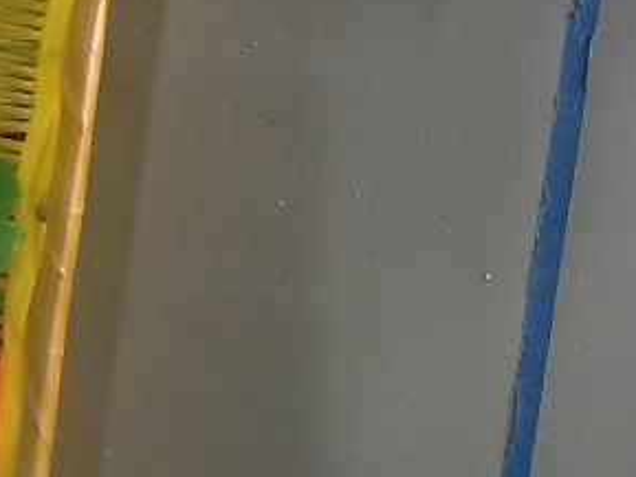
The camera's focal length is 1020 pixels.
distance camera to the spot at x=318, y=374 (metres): 0.369
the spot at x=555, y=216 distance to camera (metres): 0.352
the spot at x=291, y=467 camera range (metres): 0.375
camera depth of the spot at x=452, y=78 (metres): 0.348
